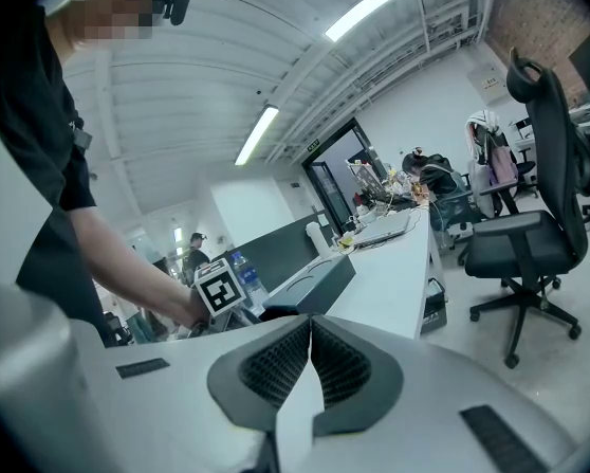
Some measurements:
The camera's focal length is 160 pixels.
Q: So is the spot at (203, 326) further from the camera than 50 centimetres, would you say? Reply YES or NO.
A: NO
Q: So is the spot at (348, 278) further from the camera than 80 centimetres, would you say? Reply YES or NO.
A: NO
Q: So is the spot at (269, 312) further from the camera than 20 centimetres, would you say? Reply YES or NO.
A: YES
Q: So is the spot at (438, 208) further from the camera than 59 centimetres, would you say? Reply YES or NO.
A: YES
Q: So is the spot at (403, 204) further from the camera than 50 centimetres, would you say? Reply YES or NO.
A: YES
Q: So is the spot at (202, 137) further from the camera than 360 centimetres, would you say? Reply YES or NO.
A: NO
